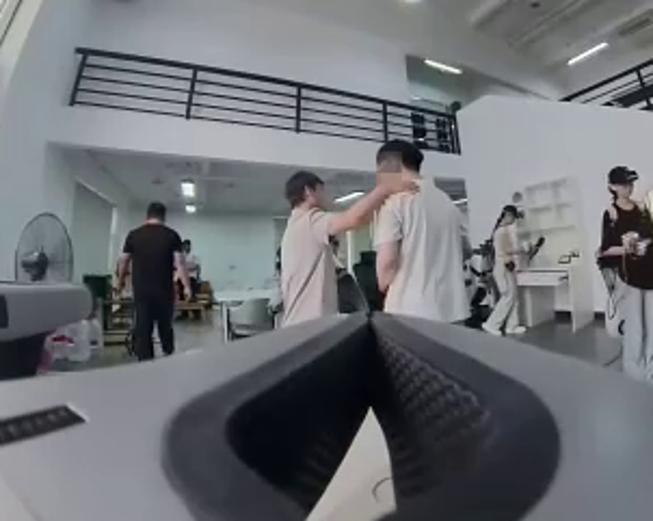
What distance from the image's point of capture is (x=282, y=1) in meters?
4.180

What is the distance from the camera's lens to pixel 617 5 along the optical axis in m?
3.516

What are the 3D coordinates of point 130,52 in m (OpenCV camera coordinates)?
(-2.764, -2.528, 3.516)

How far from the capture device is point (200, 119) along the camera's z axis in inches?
150.69

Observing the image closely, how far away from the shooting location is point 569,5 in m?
3.879

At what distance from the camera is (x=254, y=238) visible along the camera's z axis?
7.385 m

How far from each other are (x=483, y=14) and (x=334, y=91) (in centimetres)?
389.2

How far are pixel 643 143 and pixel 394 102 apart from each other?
3.814m

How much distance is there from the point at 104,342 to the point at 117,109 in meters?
3.181

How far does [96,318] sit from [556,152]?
6.123 meters

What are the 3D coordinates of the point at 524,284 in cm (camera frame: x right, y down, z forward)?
(239.4, 41.5, 367.5)

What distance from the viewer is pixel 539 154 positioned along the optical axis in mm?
3794

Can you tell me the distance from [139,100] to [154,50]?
0.752 meters

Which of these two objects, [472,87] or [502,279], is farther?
[472,87]

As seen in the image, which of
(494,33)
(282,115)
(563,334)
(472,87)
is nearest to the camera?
(563,334)

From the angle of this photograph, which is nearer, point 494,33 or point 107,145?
point 107,145

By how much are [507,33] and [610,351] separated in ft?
22.195

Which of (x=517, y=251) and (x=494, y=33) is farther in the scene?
(x=494, y=33)

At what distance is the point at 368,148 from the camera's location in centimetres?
469.1

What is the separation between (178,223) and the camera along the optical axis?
6834 mm

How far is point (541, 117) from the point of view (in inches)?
143.86

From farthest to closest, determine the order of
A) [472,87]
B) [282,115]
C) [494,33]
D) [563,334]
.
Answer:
[472,87]
[494,33]
[282,115]
[563,334]

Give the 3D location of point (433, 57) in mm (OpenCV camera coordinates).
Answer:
(2086, -3960, 5317)
